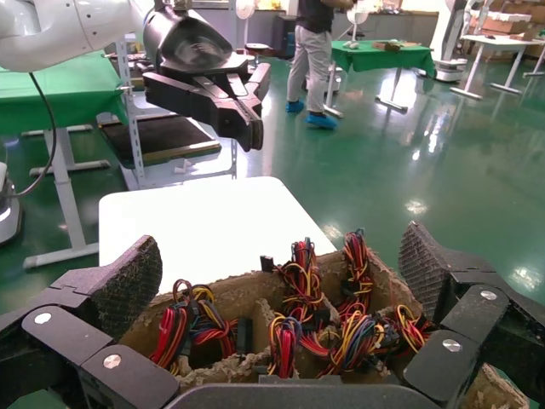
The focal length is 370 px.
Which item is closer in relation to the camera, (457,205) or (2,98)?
(2,98)

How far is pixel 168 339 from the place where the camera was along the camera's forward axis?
37.5 centimetres

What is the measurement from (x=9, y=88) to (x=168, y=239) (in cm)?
96.3

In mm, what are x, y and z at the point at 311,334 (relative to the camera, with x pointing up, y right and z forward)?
(-155, 46, 444)

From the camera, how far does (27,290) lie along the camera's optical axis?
5.371 ft

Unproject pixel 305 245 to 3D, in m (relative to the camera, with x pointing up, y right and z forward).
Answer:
(-0.052, 0.041, 0.474)

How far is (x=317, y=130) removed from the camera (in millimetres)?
3554

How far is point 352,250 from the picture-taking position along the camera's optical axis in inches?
20.32

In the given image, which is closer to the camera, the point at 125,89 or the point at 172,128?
the point at 125,89

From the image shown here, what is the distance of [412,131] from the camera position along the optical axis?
359.1cm

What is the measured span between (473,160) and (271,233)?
2.70 m

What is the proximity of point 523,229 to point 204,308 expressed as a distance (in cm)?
248.3

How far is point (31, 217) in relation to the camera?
2105 millimetres

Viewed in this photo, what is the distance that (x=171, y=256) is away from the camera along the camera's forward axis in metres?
0.93

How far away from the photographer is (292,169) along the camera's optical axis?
2862 millimetres

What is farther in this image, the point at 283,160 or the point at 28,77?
the point at 283,160

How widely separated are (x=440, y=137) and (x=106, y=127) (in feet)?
9.45

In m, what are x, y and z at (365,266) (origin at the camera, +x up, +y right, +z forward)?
(-0.084, 0.126, 0.512)

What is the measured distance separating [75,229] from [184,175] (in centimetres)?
58.0

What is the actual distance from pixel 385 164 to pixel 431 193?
48.0 centimetres

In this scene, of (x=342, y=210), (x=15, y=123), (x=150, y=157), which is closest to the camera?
(x=15, y=123)

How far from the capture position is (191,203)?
45.13 inches

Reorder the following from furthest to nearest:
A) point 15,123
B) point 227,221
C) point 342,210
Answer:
1. point 342,210
2. point 15,123
3. point 227,221
